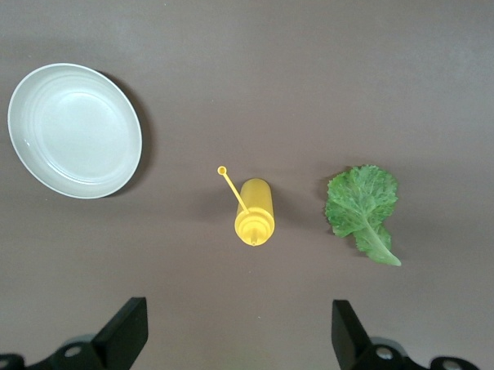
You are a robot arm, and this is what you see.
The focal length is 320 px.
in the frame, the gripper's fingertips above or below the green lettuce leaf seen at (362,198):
below
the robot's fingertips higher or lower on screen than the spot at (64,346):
higher
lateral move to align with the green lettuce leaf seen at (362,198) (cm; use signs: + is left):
-17
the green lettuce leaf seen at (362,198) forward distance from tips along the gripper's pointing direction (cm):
33
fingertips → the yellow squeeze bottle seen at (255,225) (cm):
20
